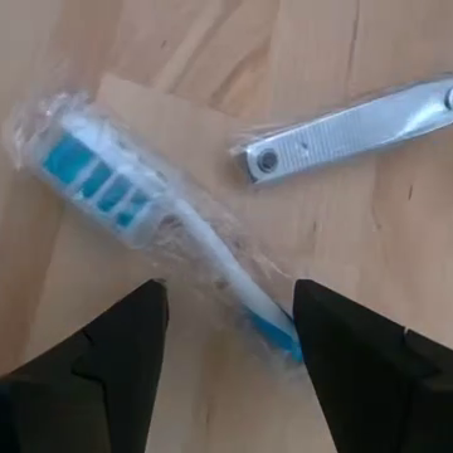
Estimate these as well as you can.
Which side of the frame, left or right, holds the nail clipper? Answer: right
With the camera held level facing north, which way from centre lies the nail clipper, east or west? Answer: east
